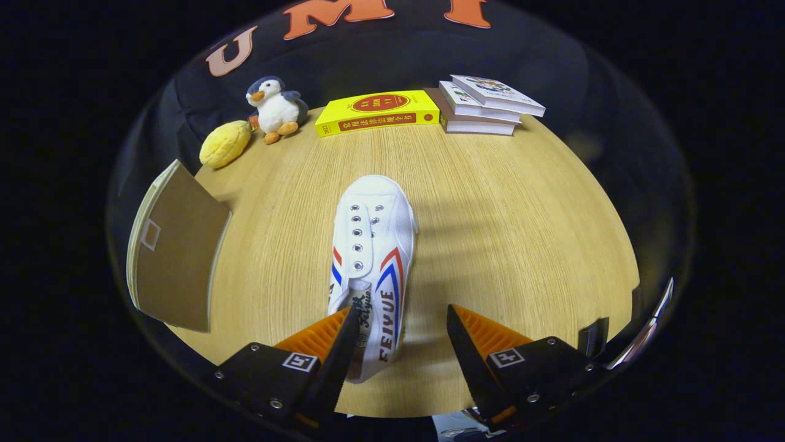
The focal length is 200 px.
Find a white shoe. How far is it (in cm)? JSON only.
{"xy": [373, 258], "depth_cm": 16.7}
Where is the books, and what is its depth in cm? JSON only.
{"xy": [486, 99], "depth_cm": 27.3}
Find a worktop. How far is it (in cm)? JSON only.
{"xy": [491, 202], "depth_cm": 25.5}
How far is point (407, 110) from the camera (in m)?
0.337
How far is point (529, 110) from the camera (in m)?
0.278
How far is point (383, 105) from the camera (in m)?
0.361
